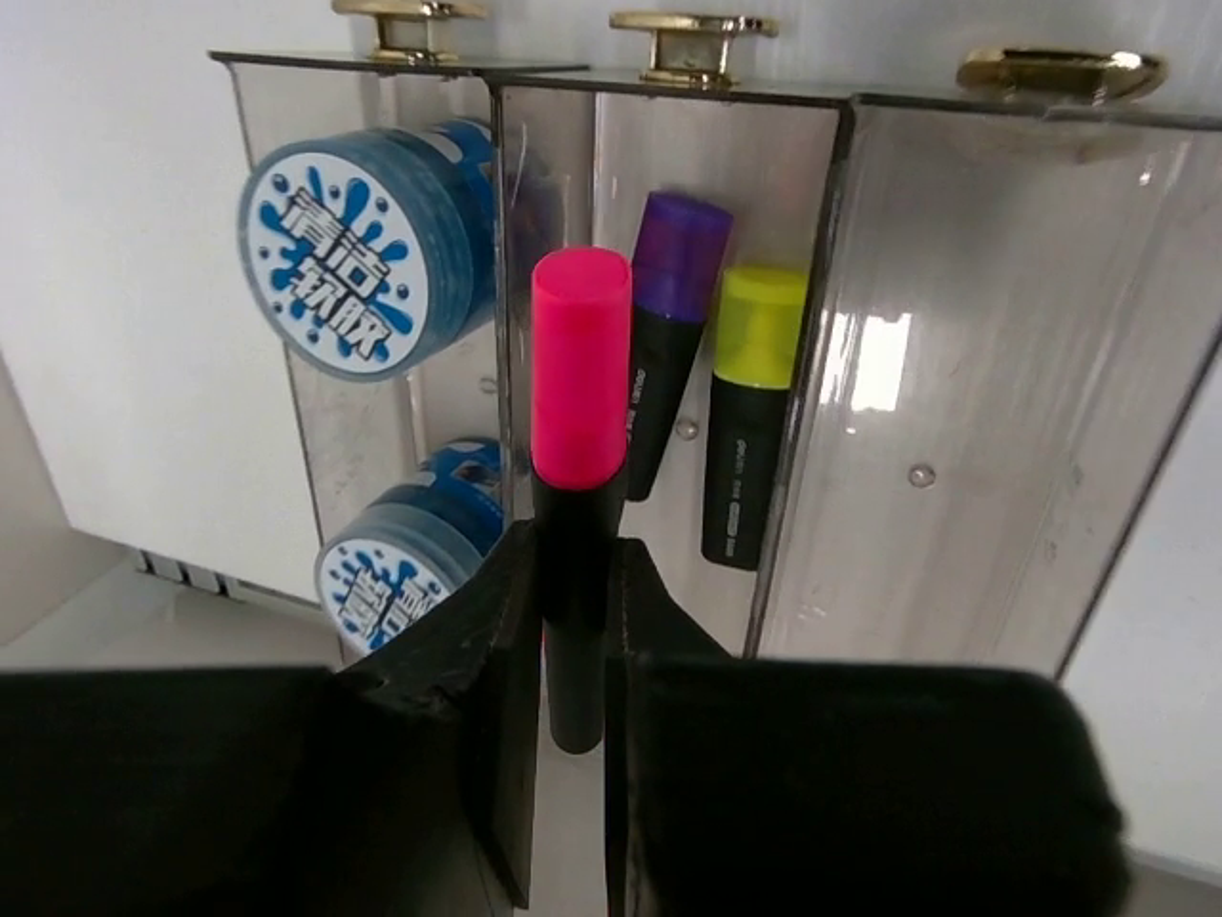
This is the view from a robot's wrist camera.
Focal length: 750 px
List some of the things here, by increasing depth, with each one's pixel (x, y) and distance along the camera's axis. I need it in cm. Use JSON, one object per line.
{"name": "clear plastic organizer", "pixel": [1012, 314], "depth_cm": 21.0}
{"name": "yellow highlighter", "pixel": [758, 321], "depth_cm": 21.8}
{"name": "purple highlighter", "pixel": [682, 241], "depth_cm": 21.9}

